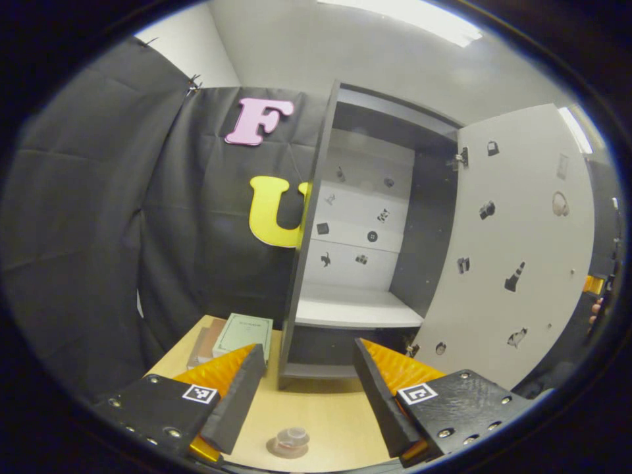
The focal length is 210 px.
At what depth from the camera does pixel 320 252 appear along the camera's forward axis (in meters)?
0.737

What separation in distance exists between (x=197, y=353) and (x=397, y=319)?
25.04 inches

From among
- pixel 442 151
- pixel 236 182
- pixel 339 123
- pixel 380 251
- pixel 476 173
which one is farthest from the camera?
pixel 236 182

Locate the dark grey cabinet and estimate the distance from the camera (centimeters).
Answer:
(310, 218), 41.9 centimeters

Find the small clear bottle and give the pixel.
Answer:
[291, 439]

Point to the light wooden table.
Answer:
[336, 421]

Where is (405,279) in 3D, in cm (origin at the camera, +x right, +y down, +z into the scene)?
(31.2, 16.6, 67.3)

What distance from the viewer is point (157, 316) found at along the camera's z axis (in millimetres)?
803

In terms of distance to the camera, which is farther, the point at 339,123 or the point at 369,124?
the point at 339,123

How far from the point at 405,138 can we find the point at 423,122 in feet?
0.575

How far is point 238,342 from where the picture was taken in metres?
0.587

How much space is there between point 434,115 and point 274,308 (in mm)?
1065

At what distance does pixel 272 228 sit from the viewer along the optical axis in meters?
0.887

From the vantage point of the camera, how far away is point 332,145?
711 mm

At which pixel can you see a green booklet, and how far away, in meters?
(244, 334), 0.647 meters

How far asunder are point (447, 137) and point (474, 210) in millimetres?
254

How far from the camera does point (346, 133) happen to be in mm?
709

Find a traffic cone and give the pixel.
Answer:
[515,277]

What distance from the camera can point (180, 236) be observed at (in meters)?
0.816

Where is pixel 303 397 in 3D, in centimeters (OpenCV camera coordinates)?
(-3.2, 58.0, 48.2)

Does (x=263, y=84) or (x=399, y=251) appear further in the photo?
(x=263, y=84)

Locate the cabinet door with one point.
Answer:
(515,251)

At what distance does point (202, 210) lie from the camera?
0.841 m
